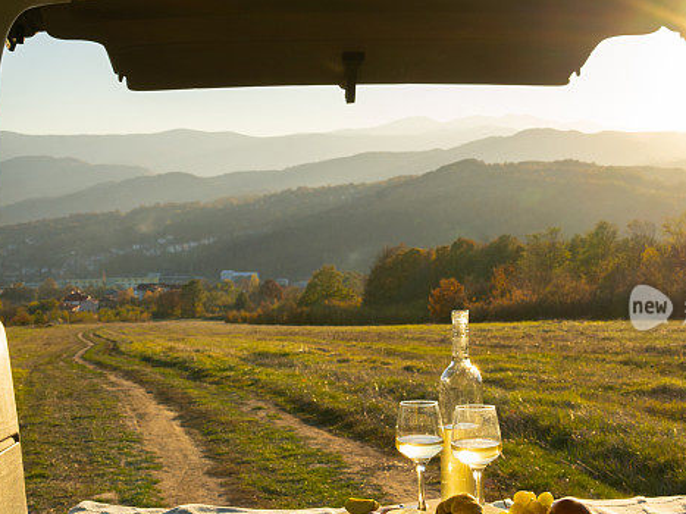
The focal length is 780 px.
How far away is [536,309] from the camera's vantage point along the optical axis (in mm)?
12730

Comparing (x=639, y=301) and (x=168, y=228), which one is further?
(x=168, y=228)

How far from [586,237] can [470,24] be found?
57.6 ft

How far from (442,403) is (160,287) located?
15354 millimetres

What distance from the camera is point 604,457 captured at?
228 inches

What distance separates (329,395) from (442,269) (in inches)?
441

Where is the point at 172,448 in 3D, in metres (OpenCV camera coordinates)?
(-1.79, 2.01, 8.17)

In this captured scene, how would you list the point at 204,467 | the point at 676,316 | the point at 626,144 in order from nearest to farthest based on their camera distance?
1. the point at 204,467
2. the point at 676,316
3. the point at 626,144

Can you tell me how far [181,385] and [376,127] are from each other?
58.9 meters

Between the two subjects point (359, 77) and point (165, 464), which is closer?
point (359, 77)

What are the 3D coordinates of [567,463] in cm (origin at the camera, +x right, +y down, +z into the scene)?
(169, 155, 575)

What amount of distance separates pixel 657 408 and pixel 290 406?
12.3ft

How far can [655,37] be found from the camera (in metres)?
2.27

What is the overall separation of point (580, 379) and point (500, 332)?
2309 millimetres

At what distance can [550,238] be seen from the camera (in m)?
20.0

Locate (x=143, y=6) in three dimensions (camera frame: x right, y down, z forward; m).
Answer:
(-0.52, -0.65, 2.11)

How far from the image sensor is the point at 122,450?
7.45 m

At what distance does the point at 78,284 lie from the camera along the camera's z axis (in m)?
15.7

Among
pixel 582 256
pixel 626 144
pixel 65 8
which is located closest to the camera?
pixel 65 8

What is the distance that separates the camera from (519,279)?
15.5 meters

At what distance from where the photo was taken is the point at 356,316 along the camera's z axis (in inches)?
616

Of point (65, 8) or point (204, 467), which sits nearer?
point (65, 8)

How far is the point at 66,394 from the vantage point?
10.4 m
